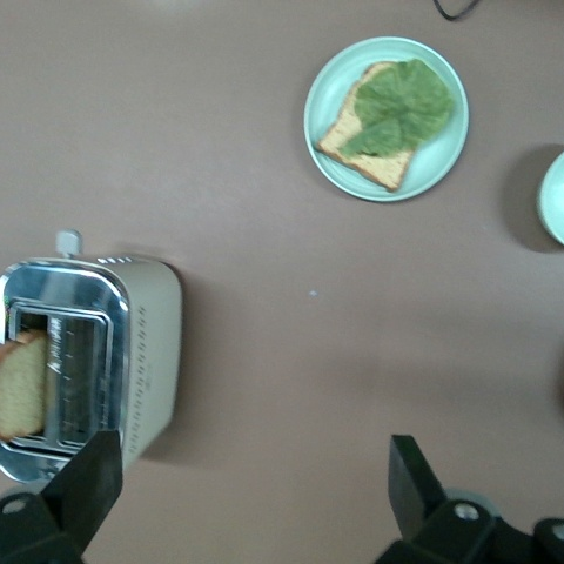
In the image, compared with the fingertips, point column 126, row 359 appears higher.
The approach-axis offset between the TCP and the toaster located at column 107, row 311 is 11.7 in.
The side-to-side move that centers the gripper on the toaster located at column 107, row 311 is 6.7 in left.
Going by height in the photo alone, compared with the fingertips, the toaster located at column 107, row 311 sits higher.
